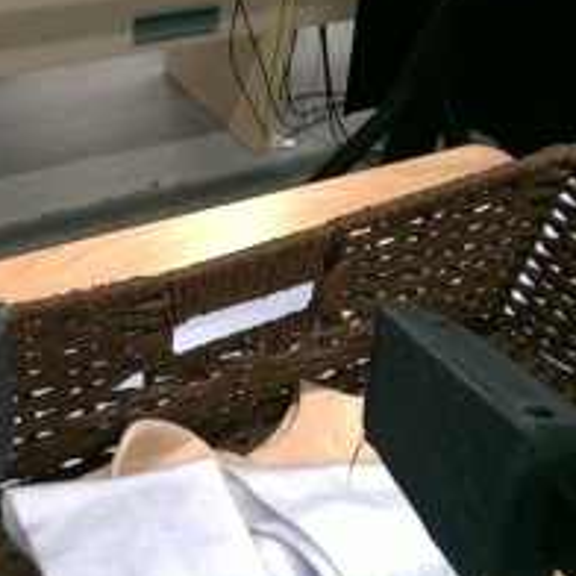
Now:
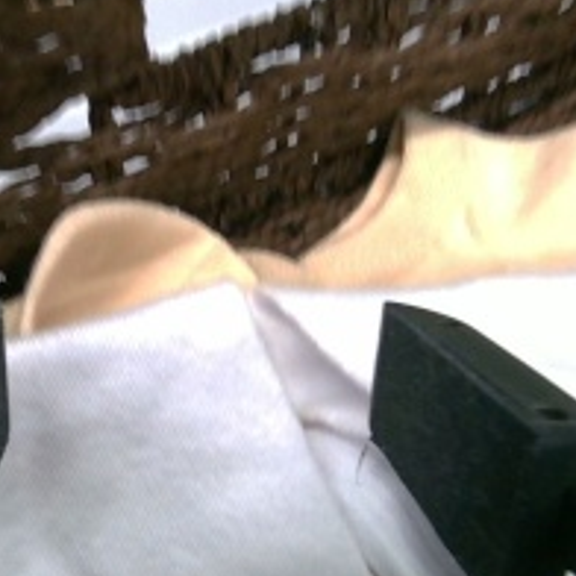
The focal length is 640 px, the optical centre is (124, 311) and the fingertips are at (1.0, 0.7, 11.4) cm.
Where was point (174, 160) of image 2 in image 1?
[181, 400]
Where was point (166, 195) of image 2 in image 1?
[176, 418]
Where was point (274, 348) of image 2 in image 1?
[234, 493]
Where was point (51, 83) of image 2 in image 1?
[128, 364]
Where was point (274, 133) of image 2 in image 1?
[231, 389]
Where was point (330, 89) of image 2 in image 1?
[257, 369]
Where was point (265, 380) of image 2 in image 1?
[230, 505]
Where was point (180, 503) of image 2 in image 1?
[190, 559]
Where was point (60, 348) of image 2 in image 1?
[133, 482]
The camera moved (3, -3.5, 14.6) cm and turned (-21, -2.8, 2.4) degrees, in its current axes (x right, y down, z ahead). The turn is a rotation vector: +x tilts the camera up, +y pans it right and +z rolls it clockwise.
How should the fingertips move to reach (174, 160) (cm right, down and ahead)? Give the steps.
Same point in image 1: (181, 400)
Lens distortion: small
With the camera's turn undone = (181, 400) rotated by (21, 2.8, -2.4) degrees = (213, 159)
Parallax in x = 213 - 174 = 39 px
Pixels from centre = 213 - 124 = 89 px
Depth = (focal length · move right - pixels from centre · move ahead) / parallax = (640 · 3 - 89 · 14.6) / 39 = (1920 - 1299.4) / 39 = 620.6 / 39 = 15.9 cm
Right of the camera = (x - centre x) · depth / focal length = (174 - 124) · 15.9 / 640 = 1.2 cm
Down from the camera = (y - centre y) · depth / focal length = (160 - 311) · 15.9 / 640 = -3.8 cm
From the fingertips = (right, down, depth) - fingertips = (1.2, -3.8, 15.9) - (1.0, 0.7, 11.4) = (0.2, -4.5, 4.5) cm
Would closing now pinch that exact spot? no
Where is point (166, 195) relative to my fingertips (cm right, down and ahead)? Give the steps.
Same point in image 1: (176, 418)
Lens distortion: small
With the camera's turn undone = (176, 418) rotated by (21, 2.8, -2.4) degrees = (208, 178)
Parallax in x = 208 - 166 = 42 px
Pixels from centre = 208 - 124 = 84 px
Depth = (focal length · move right - pixels from centre · move ahead) / parallax = (640 · 3 - 84 · 14.6) / 42 = (1920 - 1226.4) / 42 = 693.6 / 42 = 16.5 cm
Right of the camera = (x - centre x) · depth / focal length = (166 - 124) · 16.5 / 640 = 1.1 cm
Down from the camera = (y - centre y) · depth / focal length = (195 - 311) · 16.5 / 640 = -3.0 cm
From the fingertips = (right, down, depth) - fingertips = (1.1, -3.0, 16.5) - (1.0, 0.7, 11.4) = (0.1, -3.7, 5.1) cm
Would closing now pinch that exact spot? no
